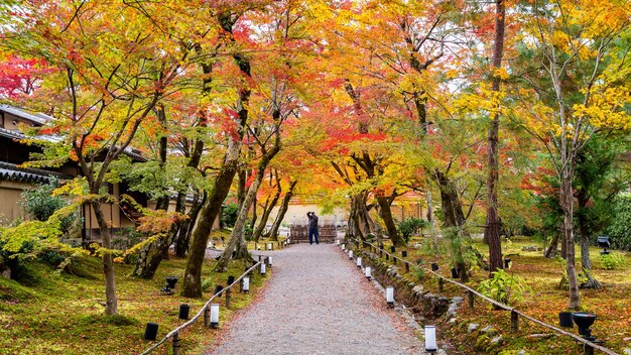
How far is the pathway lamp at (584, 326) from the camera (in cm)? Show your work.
Edges: (585, 312), (586, 339)
True span ≈ 33.4 cm
Span in pixels = √((586 − 585)² + (339 − 312)²) = 27 px
Focal length ≈ 510 px
Distance from the camera = focal length × true span ÷ span in pixels = 510 × 33.4 ÷ 27 = 630.9 cm
